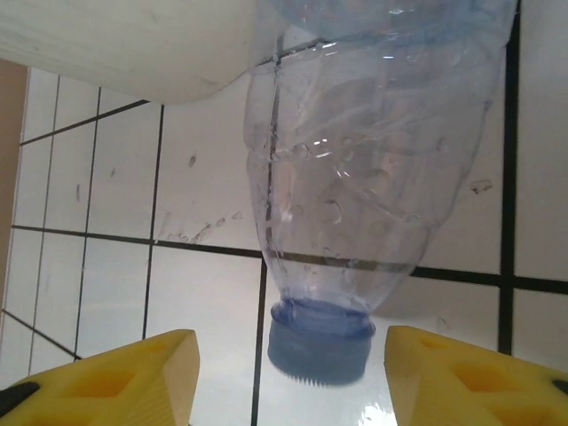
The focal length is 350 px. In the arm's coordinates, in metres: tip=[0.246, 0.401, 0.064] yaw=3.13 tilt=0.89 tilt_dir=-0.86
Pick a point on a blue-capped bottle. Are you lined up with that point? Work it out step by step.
Blue-capped bottle: at (371, 92)
Spot straight below the gripper: (299, 343)
Error right in the picture: about 0.010 m
Error up in the picture: about 0.084 m
Picture right, in the arm's axes = (cos(yaw), sin(yaw)) = (cos(3.13), sin(3.13)) = (-1.000, 0.012)
Picture up, in the arm's axes = (-sin(yaw), cos(yaw)) = (-0.012, -1.000)
Move = error right * picture right + error up * picture up = 0.010 * (-1.000, 0.012) + 0.084 * (-0.012, -1.000) = (-0.011, -0.084) m
Target = tip + move = (0.246, 0.401) + (-0.011, -0.084) = (0.235, 0.317) m
Length of the move = sqrt((-0.011)^2 + (-0.084)^2) = 0.085 m
Lined up (within 0.02 m)? 0.085 >= 0.02, so no
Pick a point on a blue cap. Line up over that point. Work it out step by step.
Blue cap: at (320, 339)
Spot straight below the gripper: (299, 343)
Error right in the picture: about 0.005 m
Error up in the picture: about 0.001 m
Picture right, in the arm's axes = (cos(yaw), sin(yaw)) = (cos(3.13), sin(3.13)) = (-1.000, 0.012)
Picture up, in the arm's axes = (-sin(yaw), cos(yaw)) = (-0.012, -1.000)
Move = error right * picture right + error up * picture up = 0.005 * (-1.000, 0.012) + 0.001 * (-0.012, -1.000) = (-0.005, -0.001) m
Target = tip + move = (0.246, 0.401) + (-0.005, -0.001) = (0.241, 0.400) m
Length of the move = sqrt((-0.005)^2 + (-0.001)^2) = 0.005 m
Lined up to begin with (within 0.02 m)? 0.005 < 0.02, so yes
